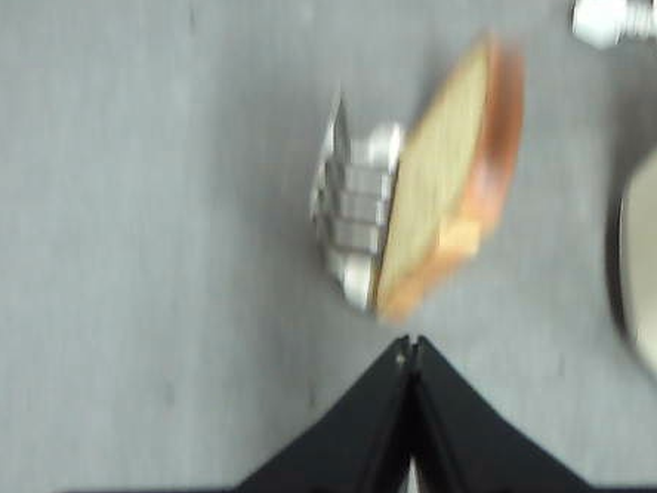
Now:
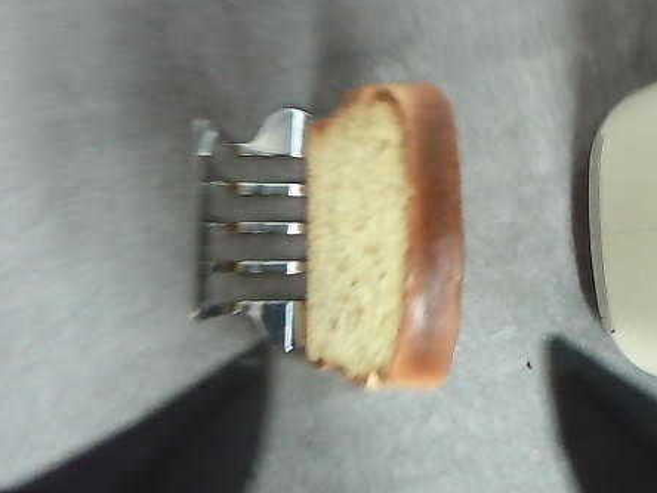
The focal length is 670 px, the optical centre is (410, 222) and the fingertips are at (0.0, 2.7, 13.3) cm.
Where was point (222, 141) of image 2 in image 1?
[343, 133]
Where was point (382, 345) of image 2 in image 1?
[452, 192]
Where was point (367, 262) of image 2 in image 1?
[446, 161]
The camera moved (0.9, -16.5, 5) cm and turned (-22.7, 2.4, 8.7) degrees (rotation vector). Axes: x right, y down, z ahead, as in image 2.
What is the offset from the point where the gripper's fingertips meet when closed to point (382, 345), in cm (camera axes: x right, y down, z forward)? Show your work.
Match in image 1: (452, 192)
Lens distortion: small
Corrected for the turn = (452, 192) rotated by (22.7, -2.4, -8.7) degrees = (399, -98)
Shift in y = -98 - 345 = -443 px
Pixels from centre = -98 - 222 = -320 px
Depth = (focal length * move down - pixels from centre * move ahead) / shift = (670 * (-16.5) - (-320) * 5) / (-443) = (-11055 - (-1600)) / (-443) = -9455 / (-443) = 21.3 cm
Right of the camera = (x - centre x) * depth / focal length = (382 - 410) * 21.3 / 670 = -0.9 cm
Down from the camera = (y - centre y) * depth / focal length = (345 - 222) * 21.3 / 670 = 3.9 cm
Offset = (right, down, depth) - fingertips = (-0.9, 3.9, 21.3) - (0.0, 2.7, 13.3) = (-0.9, 1.2, 8.0) cm
Would closing now pinch that exact spot? no
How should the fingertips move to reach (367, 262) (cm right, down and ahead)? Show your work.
Match in image 1: (446, 161)
Lens distortion: small
Corrected for the turn = (446, 161) rotated by (22.7, -2.4, -8.7) degrees = (387, -135)
Shift in y = -135 - 262 = -397 px
Pixels from centre = -135 - 222 = -357 px
Depth = (focal length * move down - pixels from centre * move ahead) / shift = (670 * (-16.5) - (-357) * 5) / (-397) = (-11055 - (-1785)) / (-397) = -9270 / (-397) = 23.4 cm
Right of the camera = (x - centre x) * depth / focal length = (367 - 410) * 23.4 / 670 = -1.5 cm
Down from the camera = (y - centre y) * depth / focal length = (262 - 222) * 23.4 / 670 = 1.4 cm
Offset = (right, down, depth) - fingertips = (-1.5, 1.4, 23.4) - (0.0, 2.7, 13.3) = (-1.5, -1.3, 10.1) cm
Would closing now pinch that exact spot? no
